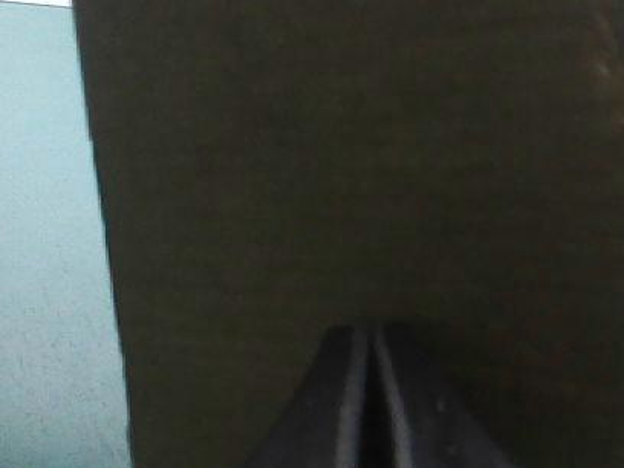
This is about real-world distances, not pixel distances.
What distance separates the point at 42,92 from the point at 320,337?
53.3cm

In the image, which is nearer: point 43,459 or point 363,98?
point 363,98

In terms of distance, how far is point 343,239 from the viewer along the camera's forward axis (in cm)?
12.2

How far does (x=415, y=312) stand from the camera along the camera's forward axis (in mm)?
119

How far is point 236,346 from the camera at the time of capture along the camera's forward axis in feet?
0.455

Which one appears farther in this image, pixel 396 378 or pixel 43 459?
pixel 43 459

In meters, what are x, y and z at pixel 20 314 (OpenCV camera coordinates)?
(-0.180, 0.049, 0.490)

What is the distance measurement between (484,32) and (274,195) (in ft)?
0.145

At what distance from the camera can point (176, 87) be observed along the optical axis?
132 millimetres

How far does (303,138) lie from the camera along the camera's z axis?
12.2cm

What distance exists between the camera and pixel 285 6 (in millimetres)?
118

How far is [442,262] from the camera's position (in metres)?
0.114

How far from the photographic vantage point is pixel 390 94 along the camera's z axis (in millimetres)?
112

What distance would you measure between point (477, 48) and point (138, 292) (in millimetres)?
81

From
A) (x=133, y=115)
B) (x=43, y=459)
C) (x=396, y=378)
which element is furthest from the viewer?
(x=43, y=459)

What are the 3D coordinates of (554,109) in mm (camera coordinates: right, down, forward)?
(33, -17, 100)

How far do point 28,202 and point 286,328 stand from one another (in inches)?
17.67

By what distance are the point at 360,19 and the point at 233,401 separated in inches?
2.86

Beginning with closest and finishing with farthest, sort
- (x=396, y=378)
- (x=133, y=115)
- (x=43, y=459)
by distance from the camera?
(x=396, y=378) < (x=133, y=115) < (x=43, y=459)

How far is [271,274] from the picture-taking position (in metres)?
0.131

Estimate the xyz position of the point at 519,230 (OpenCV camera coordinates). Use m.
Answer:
(0.030, -0.001, 0.107)

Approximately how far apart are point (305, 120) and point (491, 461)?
0.204ft
